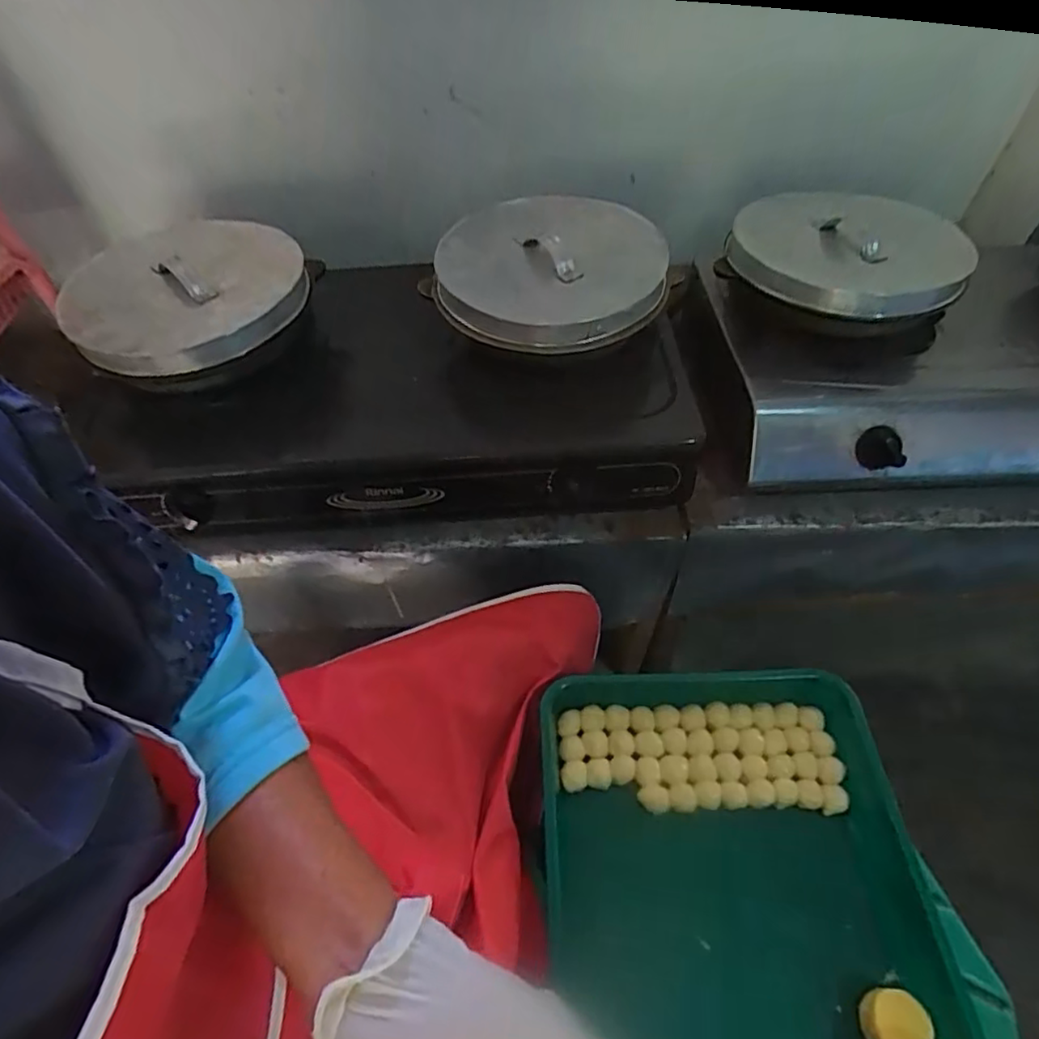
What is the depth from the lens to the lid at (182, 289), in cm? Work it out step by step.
Edges: (59, 327), (303, 253)
Real size across the line of sight ≈ 29.0 cm
Size in pixels = √((303 − 59)² + (327 − 253)²) = 255 px
Focal length ≈ 620 px
Depth = focal length × real size ÷ size in pixels = 620 × 29.0 ÷ 255 = 70.5 cm
